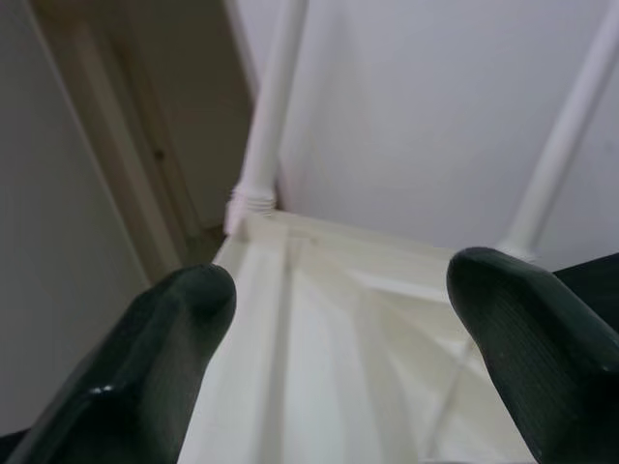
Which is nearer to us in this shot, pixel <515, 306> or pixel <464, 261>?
pixel <515, 306>

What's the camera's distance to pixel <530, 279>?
about 7.4 cm

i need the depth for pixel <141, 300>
about 7.6 cm

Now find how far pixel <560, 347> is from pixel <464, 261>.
about 3.5 cm

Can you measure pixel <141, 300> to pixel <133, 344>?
about 1.6 cm

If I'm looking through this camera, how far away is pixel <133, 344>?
about 6.1 cm

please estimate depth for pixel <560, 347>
about 6.2 cm

